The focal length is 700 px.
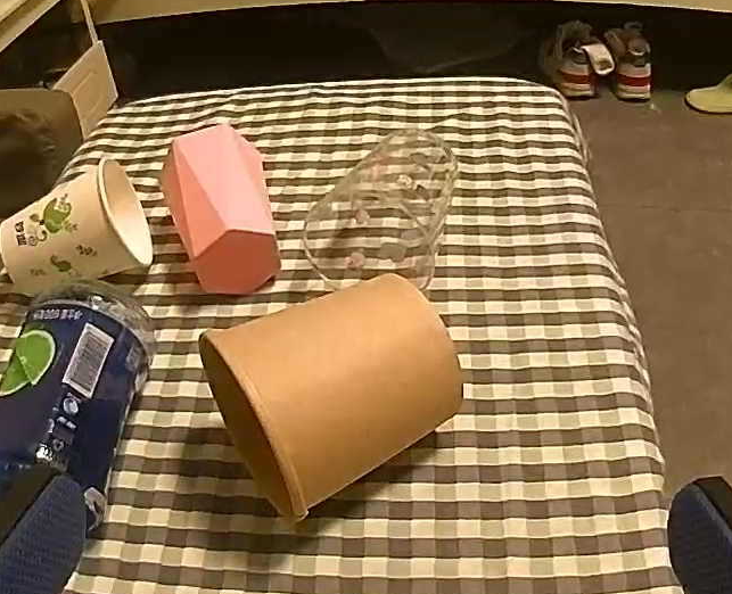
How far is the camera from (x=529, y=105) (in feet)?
1.741

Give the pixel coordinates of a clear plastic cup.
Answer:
(380, 227)

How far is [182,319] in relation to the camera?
0.399 meters

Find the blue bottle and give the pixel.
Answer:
(62, 396)

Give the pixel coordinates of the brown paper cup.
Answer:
(335, 396)

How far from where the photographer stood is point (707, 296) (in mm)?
1059

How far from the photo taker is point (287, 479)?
0.841 ft

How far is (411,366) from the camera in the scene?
28.3 centimetres

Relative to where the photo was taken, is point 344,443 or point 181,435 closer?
point 344,443

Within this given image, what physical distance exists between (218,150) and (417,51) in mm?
1368

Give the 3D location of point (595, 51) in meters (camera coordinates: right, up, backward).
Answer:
(0.510, 0.542, -1.433)

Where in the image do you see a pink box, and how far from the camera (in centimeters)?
(215,221), 37.8 centimeters

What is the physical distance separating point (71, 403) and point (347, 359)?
125 millimetres

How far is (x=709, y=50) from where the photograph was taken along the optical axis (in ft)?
5.142

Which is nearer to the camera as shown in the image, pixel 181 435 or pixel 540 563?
pixel 540 563

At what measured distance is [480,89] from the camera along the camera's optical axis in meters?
0.554

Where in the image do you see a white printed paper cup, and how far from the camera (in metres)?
(73, 227), 0.381 metres

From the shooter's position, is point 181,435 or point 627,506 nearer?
point 627,506

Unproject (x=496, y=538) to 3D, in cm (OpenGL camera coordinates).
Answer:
(5.6, -10.5, -28.7)

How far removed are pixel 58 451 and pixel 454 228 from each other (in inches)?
10.58

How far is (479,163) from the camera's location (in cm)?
48.0

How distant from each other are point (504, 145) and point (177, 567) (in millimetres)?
360
